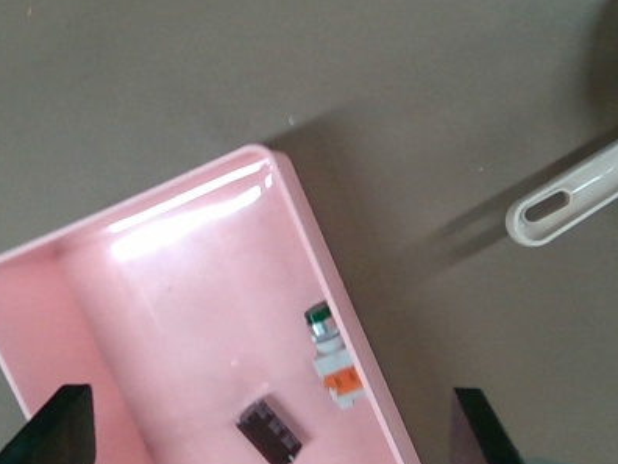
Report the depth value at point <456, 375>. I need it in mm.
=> 494
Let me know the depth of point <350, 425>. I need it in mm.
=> 512
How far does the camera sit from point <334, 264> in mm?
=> 489
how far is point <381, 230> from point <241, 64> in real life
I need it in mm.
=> 170
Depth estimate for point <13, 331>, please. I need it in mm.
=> 447
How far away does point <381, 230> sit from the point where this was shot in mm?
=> 479
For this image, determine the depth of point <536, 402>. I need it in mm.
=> 490
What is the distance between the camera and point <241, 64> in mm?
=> 467
